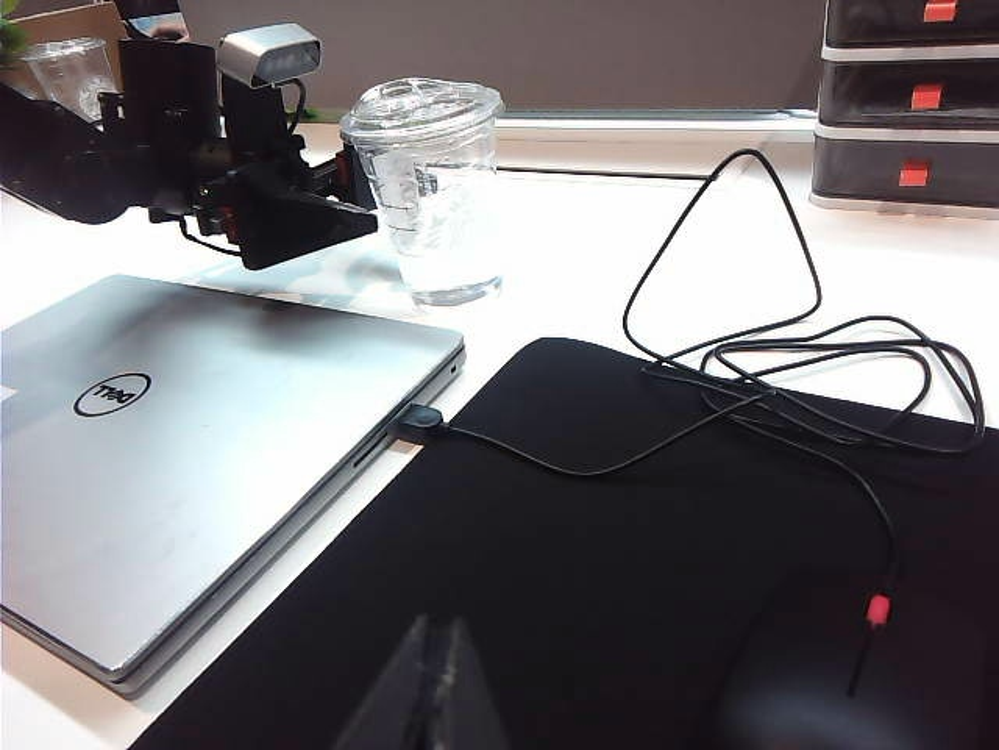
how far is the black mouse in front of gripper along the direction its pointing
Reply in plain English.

Looks like 58 mm.

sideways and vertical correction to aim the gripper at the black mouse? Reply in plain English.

Needs 90 mm right and 86 mm down to point at the black mouse.

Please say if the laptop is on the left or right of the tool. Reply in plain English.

My answer: left.

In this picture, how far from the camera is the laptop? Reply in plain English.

I'd estimate 357 mm.

